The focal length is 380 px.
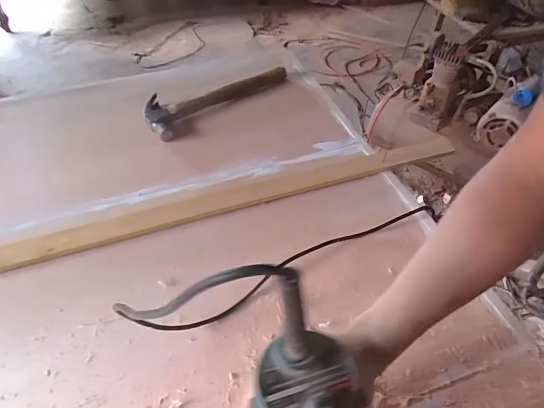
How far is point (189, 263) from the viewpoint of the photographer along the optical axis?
1.776 feet

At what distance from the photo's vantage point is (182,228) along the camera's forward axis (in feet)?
1.88

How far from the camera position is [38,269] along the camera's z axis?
0.53 metres

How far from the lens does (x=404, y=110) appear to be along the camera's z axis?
148.9 centimetres

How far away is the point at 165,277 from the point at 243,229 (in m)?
0.13

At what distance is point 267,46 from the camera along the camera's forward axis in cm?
260.9

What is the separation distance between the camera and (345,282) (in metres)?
0.52

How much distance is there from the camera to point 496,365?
43.8 cm

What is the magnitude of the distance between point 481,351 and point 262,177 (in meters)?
0.40

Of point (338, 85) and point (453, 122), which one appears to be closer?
point (453, 122)

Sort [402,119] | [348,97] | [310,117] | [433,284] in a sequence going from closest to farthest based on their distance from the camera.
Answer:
1. [433,284]
2. [310,117]
3. [402,119]
4. [348,97]

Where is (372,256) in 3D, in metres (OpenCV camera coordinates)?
(0.145, 0.076, 0.544)

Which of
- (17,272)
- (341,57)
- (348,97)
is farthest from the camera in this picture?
(341,57)

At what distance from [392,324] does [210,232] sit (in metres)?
0.31

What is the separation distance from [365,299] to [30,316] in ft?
1.43

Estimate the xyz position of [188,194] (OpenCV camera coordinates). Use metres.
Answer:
(-0.137, -0.015, 0.624)

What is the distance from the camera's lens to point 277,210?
1.990 feet

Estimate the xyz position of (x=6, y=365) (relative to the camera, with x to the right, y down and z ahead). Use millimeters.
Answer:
(-313, 190, 448)

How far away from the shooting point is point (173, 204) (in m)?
0.60

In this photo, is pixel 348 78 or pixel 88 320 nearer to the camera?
pixel 88 320

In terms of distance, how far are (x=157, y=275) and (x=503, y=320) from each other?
45.2 centimetres

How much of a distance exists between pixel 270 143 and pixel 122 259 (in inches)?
13.51

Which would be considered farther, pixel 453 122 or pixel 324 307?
pixel 453 122
